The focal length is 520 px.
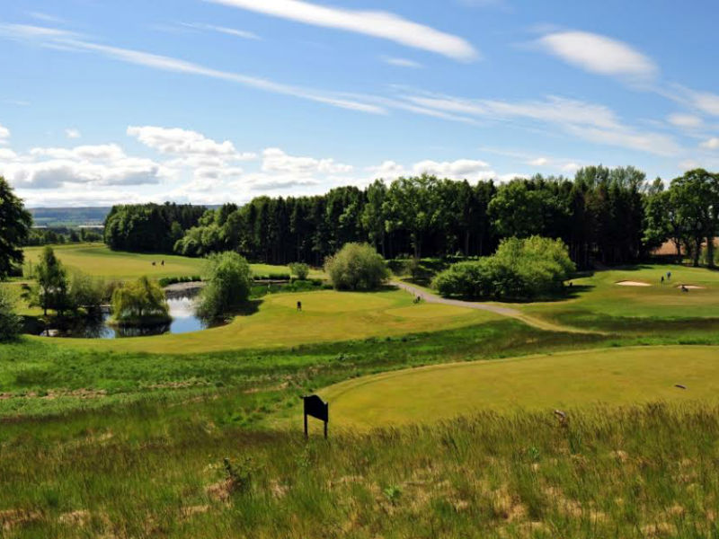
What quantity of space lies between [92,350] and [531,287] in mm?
51263

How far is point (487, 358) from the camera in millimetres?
27688

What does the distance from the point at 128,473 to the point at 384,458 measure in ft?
18.1

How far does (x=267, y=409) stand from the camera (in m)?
18.6

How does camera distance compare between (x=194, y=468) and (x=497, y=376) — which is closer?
(x=194, y=468)

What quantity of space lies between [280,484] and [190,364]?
1025 inches

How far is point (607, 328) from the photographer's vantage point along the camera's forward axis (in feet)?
141

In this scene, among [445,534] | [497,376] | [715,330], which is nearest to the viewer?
[445,534]

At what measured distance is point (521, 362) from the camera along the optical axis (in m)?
23.0

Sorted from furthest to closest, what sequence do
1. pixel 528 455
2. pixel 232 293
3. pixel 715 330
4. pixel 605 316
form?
pixel 232 293
pixel 605 316
pixel 715 330
pixel 528 455

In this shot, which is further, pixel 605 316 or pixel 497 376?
pixel 605 316

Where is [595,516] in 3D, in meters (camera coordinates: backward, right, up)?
(-7.38, 3.36, -3.52)

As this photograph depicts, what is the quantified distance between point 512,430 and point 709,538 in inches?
244

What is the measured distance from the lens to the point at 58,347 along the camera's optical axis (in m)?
40.3

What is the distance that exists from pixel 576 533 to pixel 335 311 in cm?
5373

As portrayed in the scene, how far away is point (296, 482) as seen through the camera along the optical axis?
9.52m

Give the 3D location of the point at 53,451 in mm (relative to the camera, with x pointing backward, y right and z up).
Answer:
(-14438, -8533, -5075)

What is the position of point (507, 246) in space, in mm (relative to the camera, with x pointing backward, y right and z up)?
(-76312, 21790, 3378)

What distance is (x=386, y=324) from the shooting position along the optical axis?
50.6 m

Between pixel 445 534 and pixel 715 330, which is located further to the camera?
pixel 715 330

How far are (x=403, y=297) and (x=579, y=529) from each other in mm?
64818

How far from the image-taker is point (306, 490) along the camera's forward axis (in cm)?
889

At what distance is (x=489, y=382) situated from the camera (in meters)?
19.3
